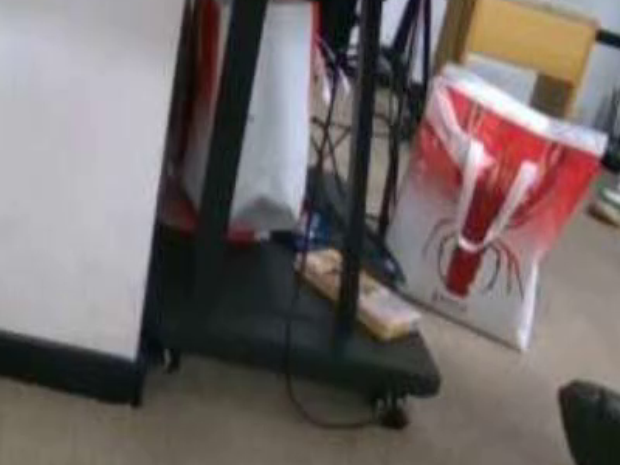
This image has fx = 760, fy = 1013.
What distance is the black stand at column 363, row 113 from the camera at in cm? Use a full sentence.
The camera is 101.2 cm from the black stand at column 363, row 113.
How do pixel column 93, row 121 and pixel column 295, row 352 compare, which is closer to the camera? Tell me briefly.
Pixel column 93, row 121.
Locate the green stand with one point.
I can't find the green stand in this picture.
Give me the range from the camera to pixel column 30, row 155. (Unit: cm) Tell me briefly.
Close to 82.2 cm.
